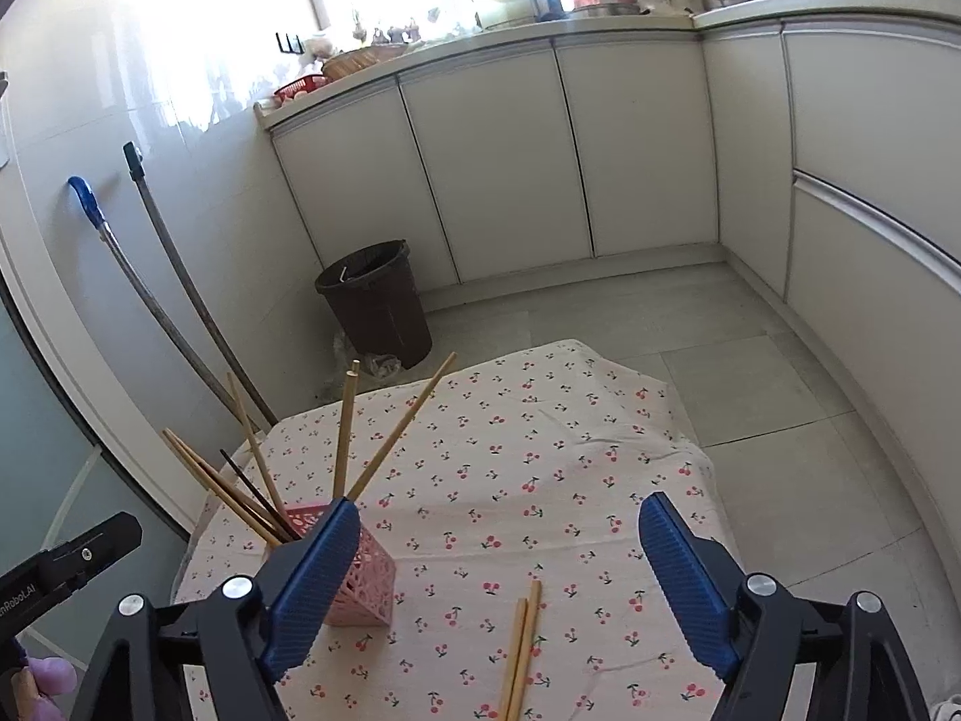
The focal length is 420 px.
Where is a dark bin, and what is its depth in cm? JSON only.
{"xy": [370, 292], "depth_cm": 92.4}
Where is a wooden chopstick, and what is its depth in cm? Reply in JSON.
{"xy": [521, 603], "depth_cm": 30.5}
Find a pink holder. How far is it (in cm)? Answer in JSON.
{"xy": [363, 600], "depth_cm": 28.6}
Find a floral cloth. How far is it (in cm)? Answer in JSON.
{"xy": [525, 469], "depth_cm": 40.5}
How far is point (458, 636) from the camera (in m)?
0.297
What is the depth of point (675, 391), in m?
0.801
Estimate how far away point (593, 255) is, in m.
1.155
